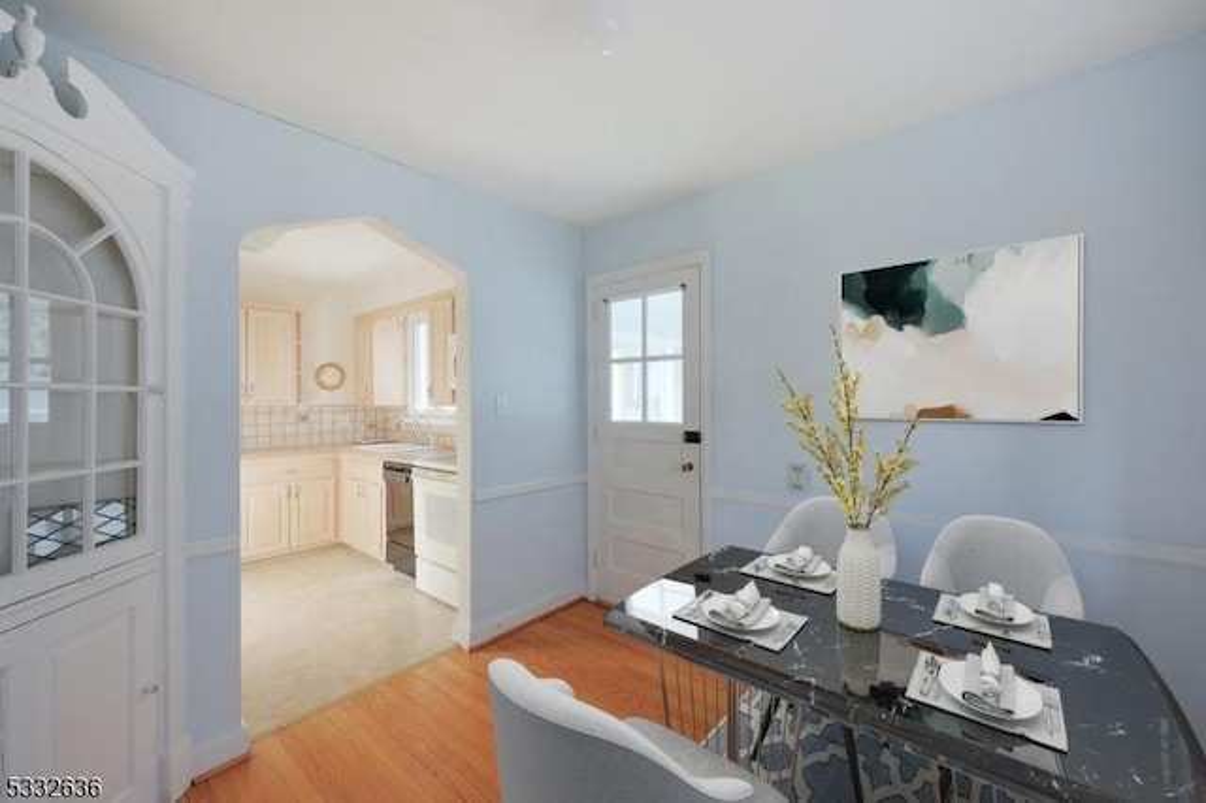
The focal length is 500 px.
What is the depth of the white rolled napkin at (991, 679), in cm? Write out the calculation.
Endpoints: (989, 641), (989, 714)
Real size ~ 14.6 cm
Size in pixels = 714 - 641 = 73 px
Depth = focal length * real size / size in pixels = 500 * 14.6 / 73 = 100.0 cm
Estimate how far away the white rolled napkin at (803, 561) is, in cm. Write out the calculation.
Endpoints: (787, 559), (822, 559)
Real size ~ 11.8 cm
Size in pixels = 822 - 787 = 35 px
Depth = focal length * real size / size in pixels = 500 * 11.8 / 35 = 168.6 cm
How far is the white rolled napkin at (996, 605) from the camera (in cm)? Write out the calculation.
Endpoints: (996, 582), (996, 620)
Real size ~ 10.1 cm
Size in pixels = 620 - 582 = 38 px
Depth = focal length * real size / size in pixels = 500 * 10.1 / 38 = 132.9 cm
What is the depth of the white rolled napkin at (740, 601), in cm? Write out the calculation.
Endpoints: (722, 617), (757, 587)
Real size ~ 12.2 cm
Size in pixels = sqrt((757 - 722)**2 + (617 - 587)**2) = 46 px
Depth = focal length * real size / size in pixels = 500 * 12.2 / 46 = 132.6 cm
